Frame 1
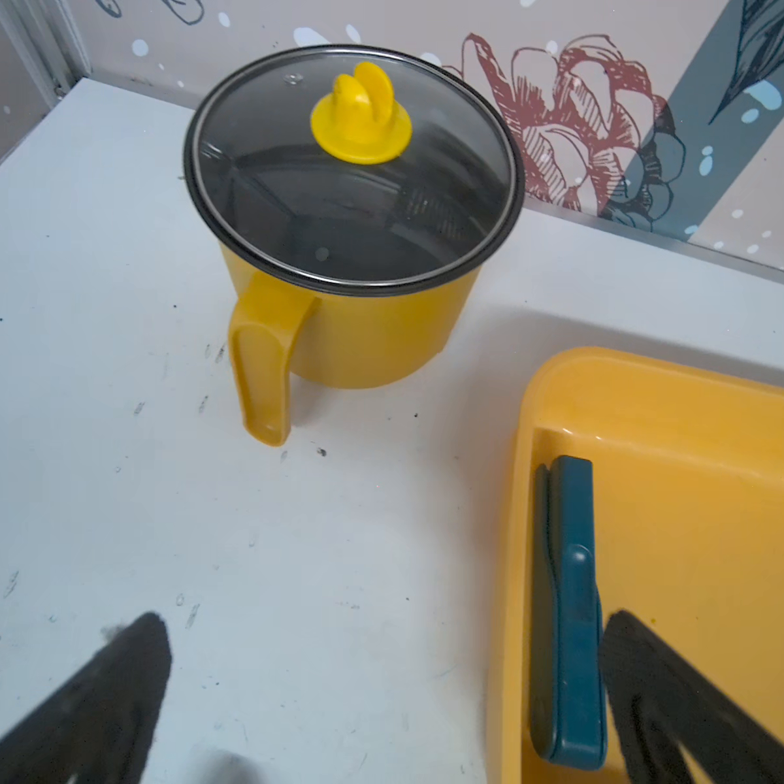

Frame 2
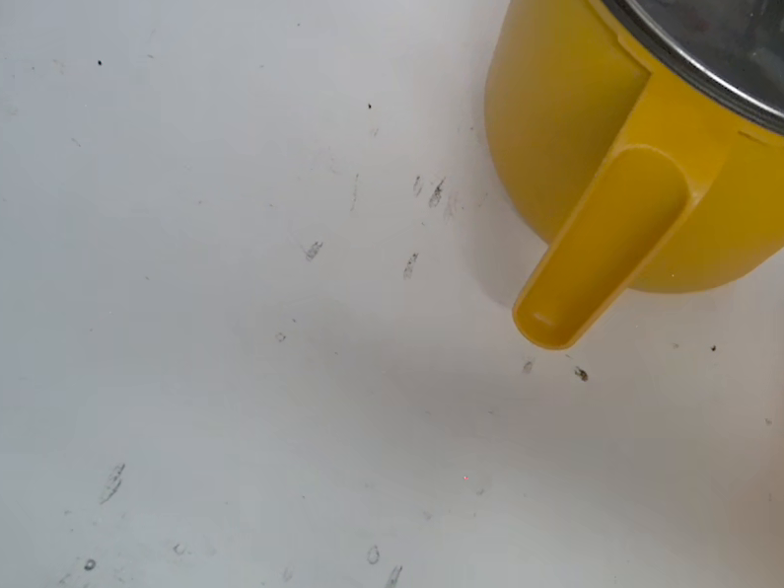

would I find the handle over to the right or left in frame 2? right
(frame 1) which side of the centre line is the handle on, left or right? left
